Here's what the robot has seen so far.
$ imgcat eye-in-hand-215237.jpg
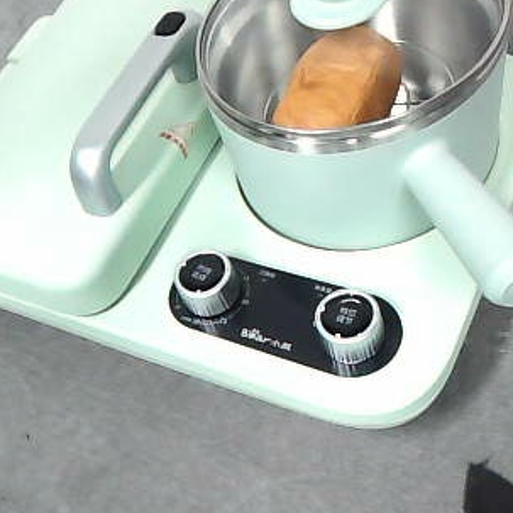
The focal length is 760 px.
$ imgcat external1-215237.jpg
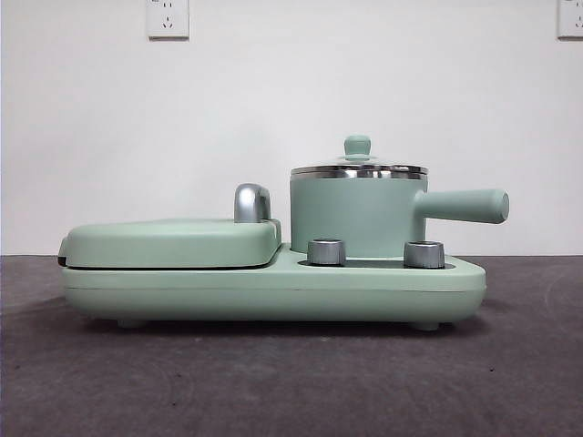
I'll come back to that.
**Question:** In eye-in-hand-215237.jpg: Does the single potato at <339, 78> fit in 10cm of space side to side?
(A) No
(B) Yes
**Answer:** B

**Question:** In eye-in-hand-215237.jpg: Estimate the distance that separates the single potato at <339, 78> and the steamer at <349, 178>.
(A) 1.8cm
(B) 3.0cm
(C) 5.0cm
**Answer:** C

